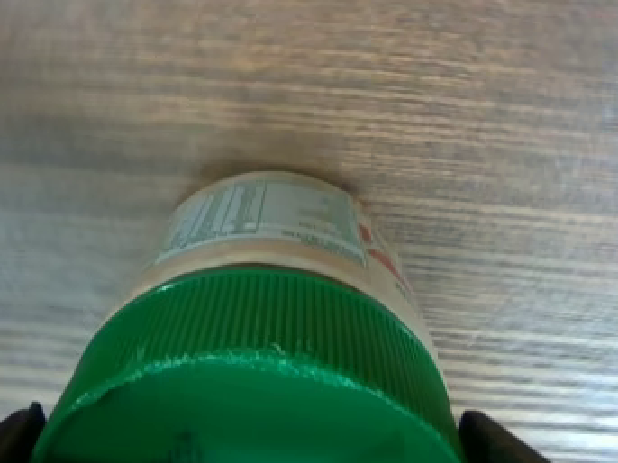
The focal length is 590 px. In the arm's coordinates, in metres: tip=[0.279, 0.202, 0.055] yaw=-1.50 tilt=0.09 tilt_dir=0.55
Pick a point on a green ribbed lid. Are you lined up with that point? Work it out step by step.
Green ribbed lid: pixel (247, 426)
Spot straight below the gripper: (248, 440)
Gap right in the image ≈ 0.001 m
Gap up in the image ≈ 0.017 m
Image right, in the arm's axes = (cos(yaw), sin(yaw)) = (cos(-1.50), sin(-1.50)) = (0.071, -0.997)
Image up, in the arm's axes = (-sin(yaw), cos(yaw)) = (0.997, 0.071)
Move = gap right × image right + gap up × image up = 0.001 × (0.071, -0.997) + 0.017 × (0.997, 0.071) = (0.017, 0.000) m
New position = tip + move = (0.279, 0.202) + (0.017, 0.000) = (0.296, 0.202) m
Length of the move = √(0.017² + 0.000²) = 0.017 m
Lined up (within 0.02 m)? 0.017 < 0.02, so yes
